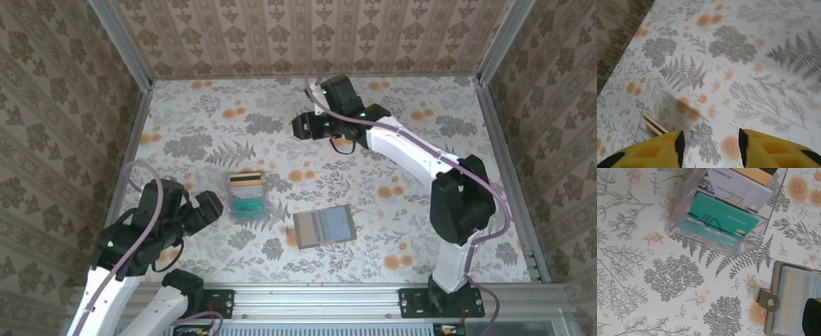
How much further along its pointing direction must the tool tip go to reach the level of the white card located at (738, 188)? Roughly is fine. 8 inches
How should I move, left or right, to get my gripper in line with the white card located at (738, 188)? right
